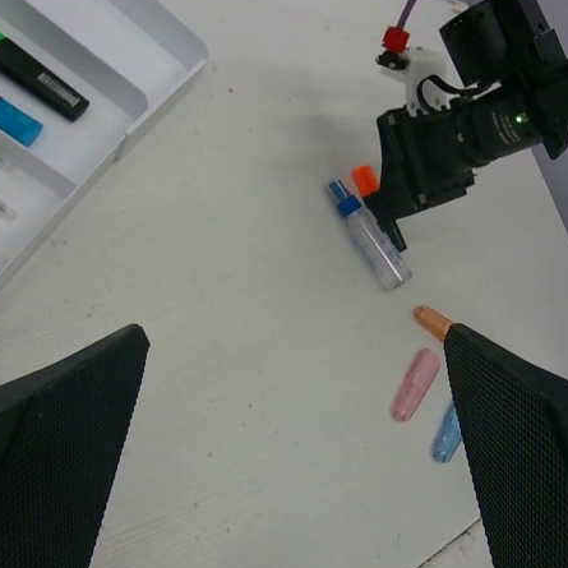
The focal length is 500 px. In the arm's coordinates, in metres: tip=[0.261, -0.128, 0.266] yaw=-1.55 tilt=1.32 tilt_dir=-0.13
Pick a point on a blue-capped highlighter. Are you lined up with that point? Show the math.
Blue-capped highlighter: pixel (23, 128)
Where the gripper would land if it went straight down: (111, 438)
Offset right in the picture ≈ -0.104 m
Offset up in the picture ≈ 0.211 m
Picture right, in the arm's axes = (cos(yaw), sin(yaw)) = (cos(-1.55), sin(-1.55)) = (0.021, -1.000)
Picture up, in the arm's axes = (-sin(yaw), cos(yaw)) = (1.000, 0.021)
Move = offset right · picture right + offset up · picture up = -0.104 · (0.021, -1.000) + 0.211 · (1.000, 0.021) = (0.209, 0.108) m
Goal = tip + move = (0.261, -0.128) + (0.209, 0.108) = (0.470, -0.020) m
Distance to move = √(0.209² + 0.108²) = 0.235 m
Lined up (within 0.02 m)? 0.235 ≥ 0.02, so no
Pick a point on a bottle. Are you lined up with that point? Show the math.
Bottle: pixel (381, 254)
Where the gripper would land if it went straight down: (111, 438)
Offset right in the picture ≈ 0.231 m
Offset up in the picture ≈ 0.194 m
Picture right, in the arm's axes = (cos(yaw), sin(yaw)) = (cos(-1.55), sin(-1.55)) = (0.021, -1.000)
Picture up, in the arm's axes = (-sin(yaw), cos(yaw)) = (1.000, 0.021)
Move = offset right · picture right + offset up · picture up = 0.231 · (0.021, -1.000) + 0.194 · (1.000, 0.021) = (0.199, -0.227) m
Goal = tip + move = (0.261, -0.128) + (0.199, -0.227) = (0.460, -0.355) m
Distance to move = √(0.199² + (-0.227)²) = 0.302 m
Lined up (within 0.02 m)? 0.302 ≥ 0.02, so no
